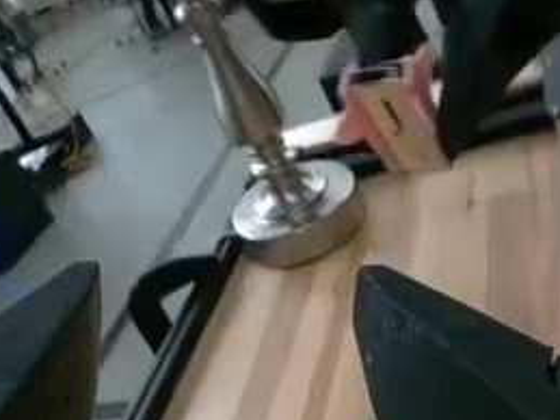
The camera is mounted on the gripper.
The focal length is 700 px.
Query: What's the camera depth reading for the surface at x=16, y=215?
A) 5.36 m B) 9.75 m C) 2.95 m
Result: C) 2.95 m
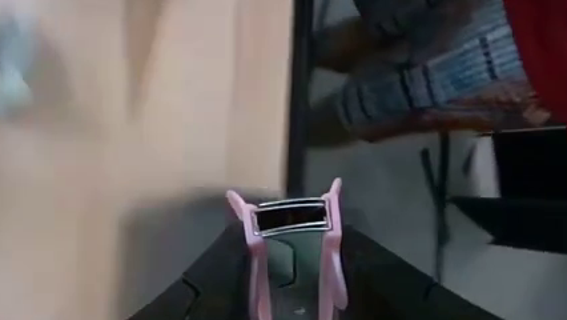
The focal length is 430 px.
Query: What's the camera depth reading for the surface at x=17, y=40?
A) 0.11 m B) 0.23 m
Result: B) 0.23 m
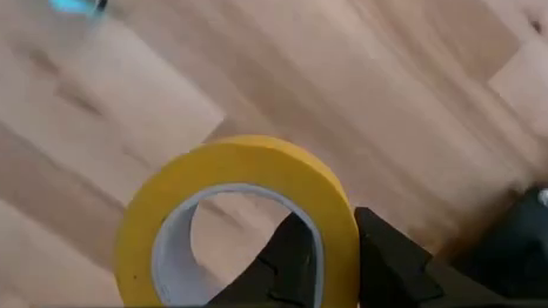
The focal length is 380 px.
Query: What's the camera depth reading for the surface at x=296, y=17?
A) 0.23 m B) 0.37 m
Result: A) 0.23 m
